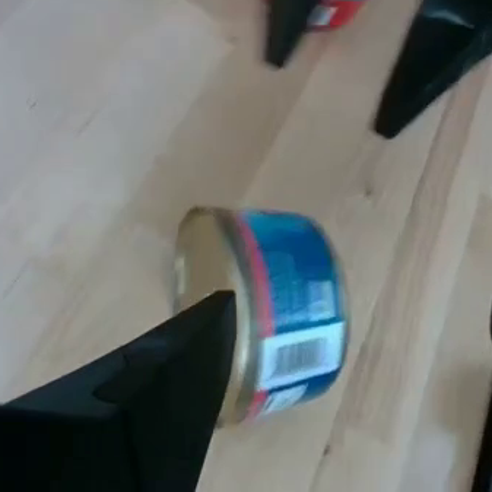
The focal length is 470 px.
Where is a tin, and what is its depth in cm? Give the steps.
Location: (259, 253)
Endpoints: (232, 210), (296, 404)
Size in the image = √((296 − 232)² + (404 − 210)²) = 204 px
Real size ≈ 7.3 cm
Depth = focal length × real size ÷ size in the image = 470 × 7.3 ÷ 204 = 16.8 cm
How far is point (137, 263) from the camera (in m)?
0.219
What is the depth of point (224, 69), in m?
0.268
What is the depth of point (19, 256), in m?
0.200
